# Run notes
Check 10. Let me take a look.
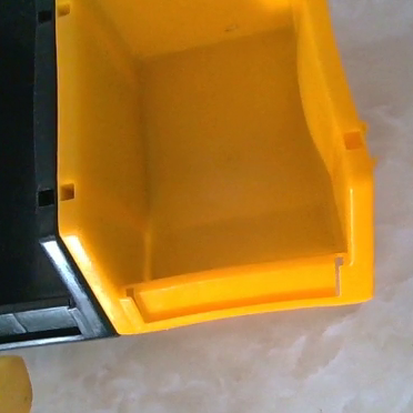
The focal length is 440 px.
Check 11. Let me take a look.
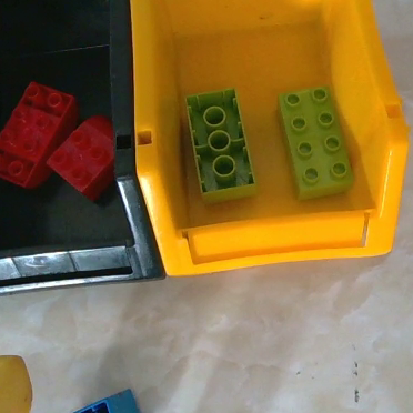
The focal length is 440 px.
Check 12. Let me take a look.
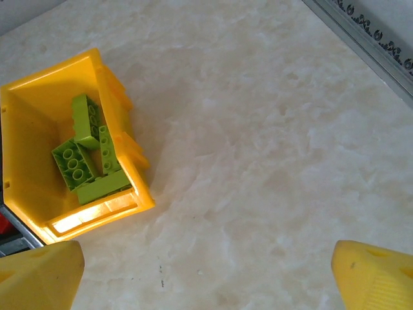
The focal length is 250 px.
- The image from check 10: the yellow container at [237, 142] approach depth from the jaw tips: 18 centimetres.
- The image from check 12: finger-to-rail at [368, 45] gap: 39 centimetres.
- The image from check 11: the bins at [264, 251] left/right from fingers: Right: 1 centimetre.
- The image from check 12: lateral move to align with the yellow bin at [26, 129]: Left: 20 centimetres.
